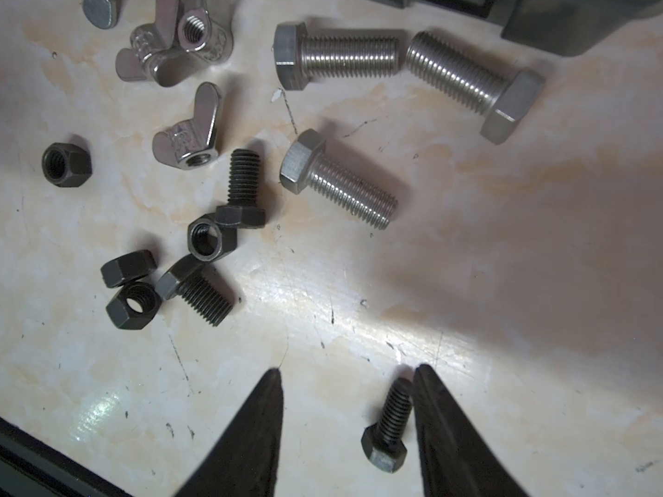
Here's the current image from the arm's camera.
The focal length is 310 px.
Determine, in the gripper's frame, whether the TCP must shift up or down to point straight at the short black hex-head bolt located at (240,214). up
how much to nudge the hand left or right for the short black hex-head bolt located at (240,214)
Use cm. left 5 cm
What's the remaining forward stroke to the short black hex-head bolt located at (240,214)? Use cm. roughly 6 cm
